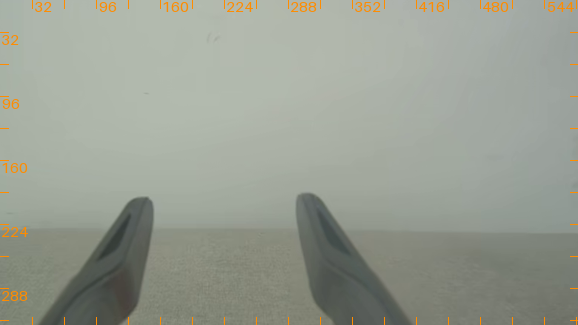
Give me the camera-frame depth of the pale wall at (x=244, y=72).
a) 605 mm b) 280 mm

a

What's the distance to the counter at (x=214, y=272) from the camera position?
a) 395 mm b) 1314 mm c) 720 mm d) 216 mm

a

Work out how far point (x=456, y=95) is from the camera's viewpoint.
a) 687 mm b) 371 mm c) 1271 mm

a

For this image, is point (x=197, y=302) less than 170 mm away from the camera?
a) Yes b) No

b

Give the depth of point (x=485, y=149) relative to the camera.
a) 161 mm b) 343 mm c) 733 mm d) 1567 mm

c

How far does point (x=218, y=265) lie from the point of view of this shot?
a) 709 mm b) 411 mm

b

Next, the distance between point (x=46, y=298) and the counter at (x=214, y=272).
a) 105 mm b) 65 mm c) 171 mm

c

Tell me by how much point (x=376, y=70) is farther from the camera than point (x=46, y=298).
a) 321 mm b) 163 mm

a

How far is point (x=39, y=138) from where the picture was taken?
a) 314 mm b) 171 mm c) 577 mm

c

